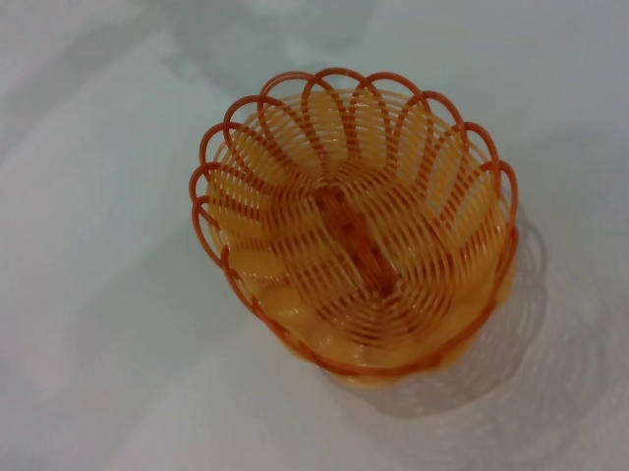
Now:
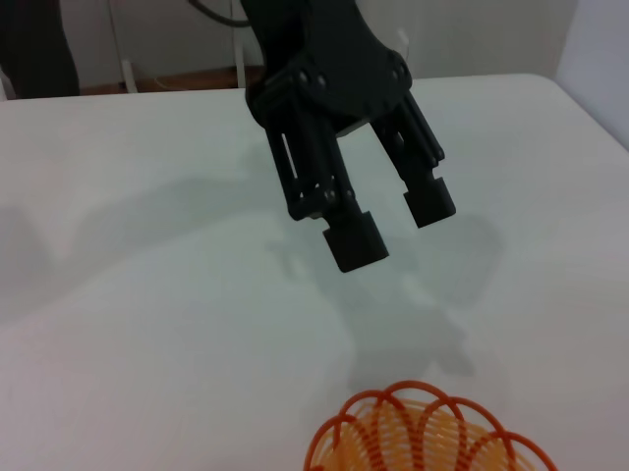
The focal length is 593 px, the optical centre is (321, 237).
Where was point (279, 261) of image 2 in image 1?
[178, 72]
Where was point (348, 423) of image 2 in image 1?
[236, 129]
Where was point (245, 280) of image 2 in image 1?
[151, 97]
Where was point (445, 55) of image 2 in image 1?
out of view
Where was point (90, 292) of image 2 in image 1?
[19, 155]
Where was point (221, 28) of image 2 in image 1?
out of view
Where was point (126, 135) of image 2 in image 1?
[10, 32]
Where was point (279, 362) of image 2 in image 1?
[199, 143]
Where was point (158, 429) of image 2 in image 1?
[110, 223]
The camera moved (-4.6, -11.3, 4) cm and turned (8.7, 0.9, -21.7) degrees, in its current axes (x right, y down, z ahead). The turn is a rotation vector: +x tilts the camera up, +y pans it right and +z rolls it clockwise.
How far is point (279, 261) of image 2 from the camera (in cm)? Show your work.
Same point in image 1: (178, 72)
Lens distortion: small
With the camera's turn undone = (178, 72) rotated by (-8.7, -0.9, 21.7) degrees = (226, 122)
Shift in y = 122 - 261 = -139 px
Pixels from centre = 122 - 237 = -115 px
Depth = (focal length × move down - pixels from centre × move ahead) / shift = (593 × (-11.3) - (-115) × 4) / (-139) = (-6700.9 - (-460)) / (-139) = -6240.9 / (-139) = 44.9 cm
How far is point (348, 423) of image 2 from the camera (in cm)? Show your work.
Same point in image 1: (236, 129)
Lens distortion: small
With the camera's turn undone = (236, 129) rotated by (-8.7, -0.9, 21.7) degrees = (257, 193)
Shift in y = 193 - 423 = -230 px
Pixels from centre = 193 - 237 = -44 px
Depth = (focal length × move down - pixels from centre × move ahead) / shift = (593 × (-11.3) - (-44) × 4) / (-230) = (-6700.9 - (-176)) / (-230) = -6524.9 / (-230) = 28.4 cm
